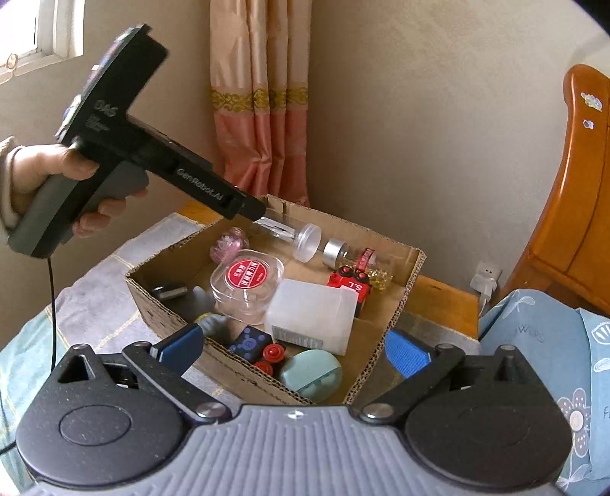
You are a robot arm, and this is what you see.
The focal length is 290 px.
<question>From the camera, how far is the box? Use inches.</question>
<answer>Approx. 13.3 in.</answer>
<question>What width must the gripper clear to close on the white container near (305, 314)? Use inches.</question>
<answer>Approx. 3.2 in.</answer>
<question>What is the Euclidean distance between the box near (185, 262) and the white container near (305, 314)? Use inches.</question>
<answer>Approx. 6.7 in.</answer>
